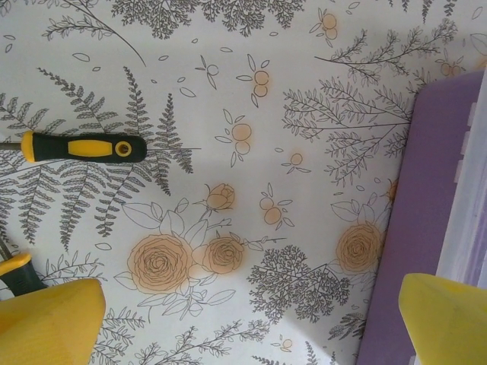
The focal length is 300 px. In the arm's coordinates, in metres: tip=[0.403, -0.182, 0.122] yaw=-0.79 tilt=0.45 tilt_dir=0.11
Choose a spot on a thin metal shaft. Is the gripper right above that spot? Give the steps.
Thin metal shaft: pixel (4, 146)
Spot straight below the gripper: (204, 220)
Offset right in the picture ≈ -0.107 m
Offset up in the picture ≈ 0.048 m
Picture right, in the arm's axes = (cos(yaw), sin(yaw)) = (cos(-0.79), sin(-0.79)) = (0.704, -0.710)
Picture up, in the arm's axes = (-sin(yaw), cos(yaw)) = (0.710, 0.704)
Move = offset right × picture right + offset up × picture up = -0.107 × (0.704, -0.710) + 0.048 × (0.710, 0.704) = (-0.041, 0.110) m
Goal = tip + move = (0.403, -0.182) + (-0.041, 0.110) = (0.362, -0.072) m
Length of the move = √((-0.041)² + 0.110²) = 0.117 m
Lined up (within 0.02 m)? 0.117 ≥ 0.02, so no
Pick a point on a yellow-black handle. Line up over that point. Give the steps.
Yellow-black handle: pixel (107, 148)
Spot straight below the gripper: (204, 220)
Offset right in the picture ≈ -0.053 m
Offset up in the picture ≈ 0.046 m
Picture right, in the arm's axes = (cos(yaw), sin(yaw)) = (cos(-0.79), sin(-0.79)) = (0.704, -0.710)
Picture up, in the arm's axes = (-sin(yaw), cos(yaw)) = (0.710, 0.704)
Move = offset right × picture right + offset up × picture up = -0.053 × (0.704, -0.710) + 0.046 × (0.710, 0.704) = (-0.005, 0.070) m
Goal = tip + move = (0.403, -0.182) + (-0.005, 0.070) = (0.398, -0.112) m
Length of the move = √((-0.005)² + 0.070²) = 0.070 m
Already lined up (within 0.02 m)? 0.070 ≥ 0.02, so no
